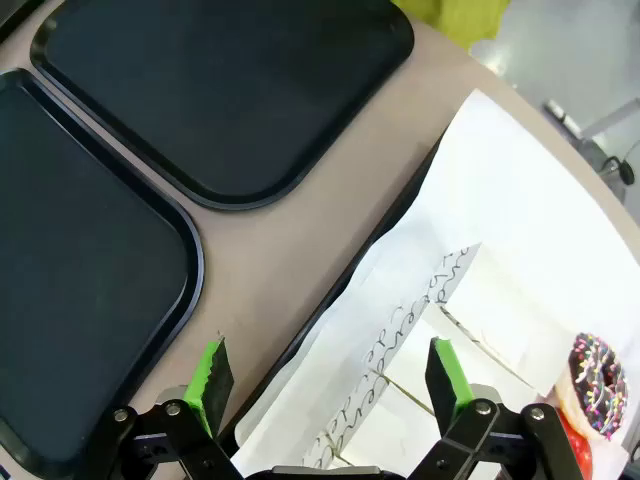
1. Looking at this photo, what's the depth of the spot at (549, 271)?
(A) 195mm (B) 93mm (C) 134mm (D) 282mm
(A)
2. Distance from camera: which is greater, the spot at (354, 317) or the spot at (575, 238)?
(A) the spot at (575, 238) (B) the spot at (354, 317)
(A)
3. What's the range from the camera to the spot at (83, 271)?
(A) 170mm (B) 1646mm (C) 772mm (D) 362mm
(A)
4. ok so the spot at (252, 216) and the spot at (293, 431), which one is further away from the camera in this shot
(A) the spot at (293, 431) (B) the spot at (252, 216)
(B)
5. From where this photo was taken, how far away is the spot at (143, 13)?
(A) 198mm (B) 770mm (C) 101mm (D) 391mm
(A)
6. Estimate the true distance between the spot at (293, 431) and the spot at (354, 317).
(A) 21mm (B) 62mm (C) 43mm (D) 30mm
(B)
